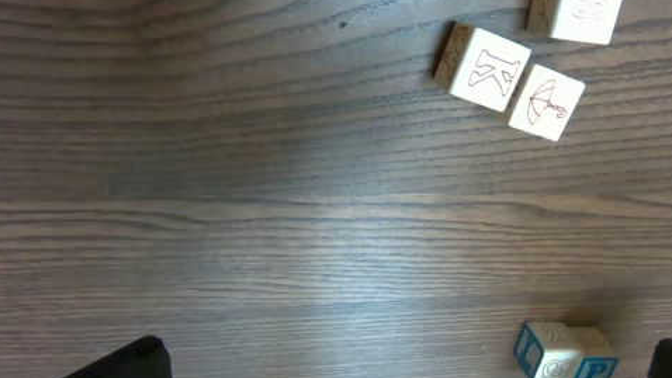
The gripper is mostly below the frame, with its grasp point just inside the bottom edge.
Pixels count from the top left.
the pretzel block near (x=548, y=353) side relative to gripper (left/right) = right
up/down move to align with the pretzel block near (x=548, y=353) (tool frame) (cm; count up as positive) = -14.3
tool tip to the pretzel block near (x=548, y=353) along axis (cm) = 14.8
